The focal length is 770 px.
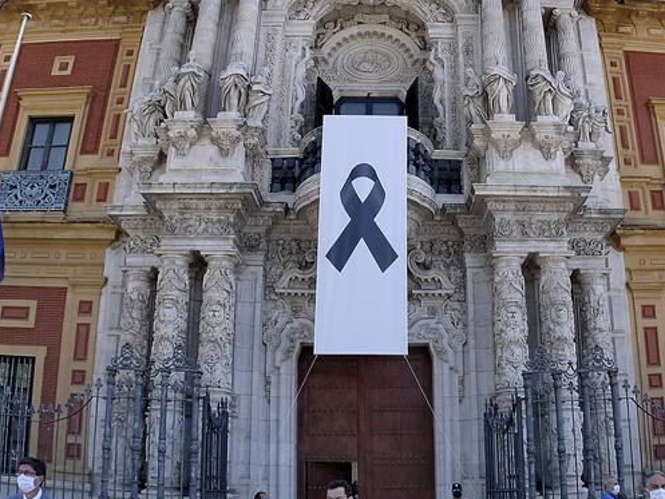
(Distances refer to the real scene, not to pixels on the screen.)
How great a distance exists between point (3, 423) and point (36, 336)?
1.65m

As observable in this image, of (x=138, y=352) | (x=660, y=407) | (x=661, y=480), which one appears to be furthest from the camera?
(x=138, y=352)

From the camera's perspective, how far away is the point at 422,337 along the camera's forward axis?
546 inches

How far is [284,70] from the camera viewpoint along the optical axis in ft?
50.8

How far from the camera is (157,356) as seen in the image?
44.0 ft

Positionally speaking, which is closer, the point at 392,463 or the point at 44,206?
the point at 392,463

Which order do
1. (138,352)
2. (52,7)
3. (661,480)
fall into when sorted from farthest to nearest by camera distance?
(52,7) → (138,352) → (661,480)

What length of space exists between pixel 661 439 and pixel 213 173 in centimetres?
943

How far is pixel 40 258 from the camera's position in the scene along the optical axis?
1635 centimetres

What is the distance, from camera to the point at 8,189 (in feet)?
56.1

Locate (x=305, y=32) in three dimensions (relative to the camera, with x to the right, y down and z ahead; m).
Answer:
(-0.45, -4.43, 15.65)

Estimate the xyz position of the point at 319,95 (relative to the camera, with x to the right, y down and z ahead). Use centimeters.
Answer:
(-18, -328, 1631)

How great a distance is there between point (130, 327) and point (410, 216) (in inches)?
210

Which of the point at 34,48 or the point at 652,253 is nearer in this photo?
the point at 652,253

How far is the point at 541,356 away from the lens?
1127cm

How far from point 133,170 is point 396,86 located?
5469 millimetres

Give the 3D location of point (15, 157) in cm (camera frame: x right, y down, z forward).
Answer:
(-661, -206, 1770)

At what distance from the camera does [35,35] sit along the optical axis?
18.5 m

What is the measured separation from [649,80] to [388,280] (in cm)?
852

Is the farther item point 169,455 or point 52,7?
point 52,7

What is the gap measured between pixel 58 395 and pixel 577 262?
394 inches

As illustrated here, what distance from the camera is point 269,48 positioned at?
15496 mm

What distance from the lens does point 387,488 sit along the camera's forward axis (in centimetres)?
1375
